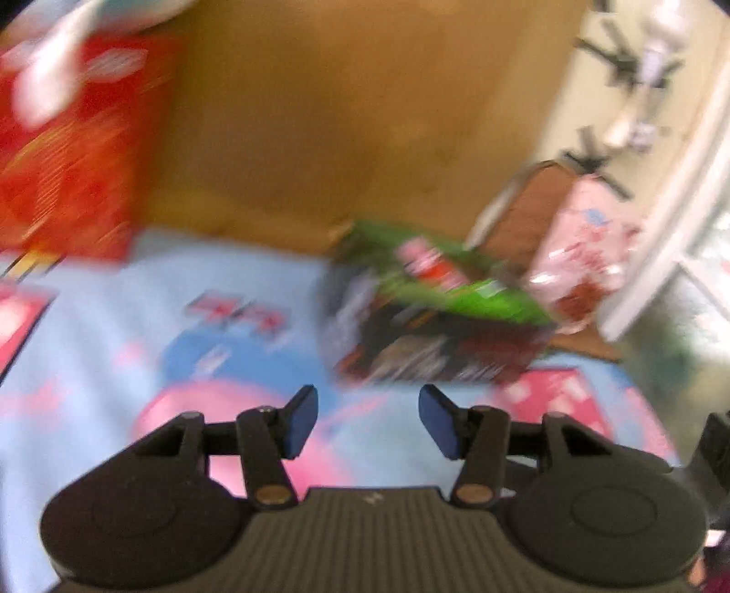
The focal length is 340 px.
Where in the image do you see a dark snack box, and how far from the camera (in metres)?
(438, 351), 0.254 metres

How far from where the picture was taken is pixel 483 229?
46.8 centimetres

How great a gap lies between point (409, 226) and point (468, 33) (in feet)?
0.862

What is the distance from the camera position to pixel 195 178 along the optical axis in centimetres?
30.9

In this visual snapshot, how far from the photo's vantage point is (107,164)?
179 mm

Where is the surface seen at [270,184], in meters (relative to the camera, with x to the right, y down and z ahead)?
(-0.114, -0.143, 0.344)

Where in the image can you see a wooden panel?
[342,114]

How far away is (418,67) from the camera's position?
28.2 centimetres

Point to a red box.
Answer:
(69,151)

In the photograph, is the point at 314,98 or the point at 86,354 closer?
the point at 86,354

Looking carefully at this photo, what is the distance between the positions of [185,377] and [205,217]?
21.6 cm

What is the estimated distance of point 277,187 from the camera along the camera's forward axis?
1.145ft

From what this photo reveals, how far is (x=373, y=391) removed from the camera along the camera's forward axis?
25.6 centimetres

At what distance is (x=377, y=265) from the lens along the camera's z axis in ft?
0.757

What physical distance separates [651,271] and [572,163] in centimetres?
33.6

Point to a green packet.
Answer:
(461,292)

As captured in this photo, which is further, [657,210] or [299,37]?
[657,210]

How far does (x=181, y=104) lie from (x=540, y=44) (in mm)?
403

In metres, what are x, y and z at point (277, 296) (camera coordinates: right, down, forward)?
(-0.088, -0.015, 0.301)

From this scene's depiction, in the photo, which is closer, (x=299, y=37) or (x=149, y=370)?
(x=149, y=370)

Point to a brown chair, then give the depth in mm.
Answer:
(529, 215), 448 mm

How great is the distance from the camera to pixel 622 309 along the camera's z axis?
59.7 centimetres
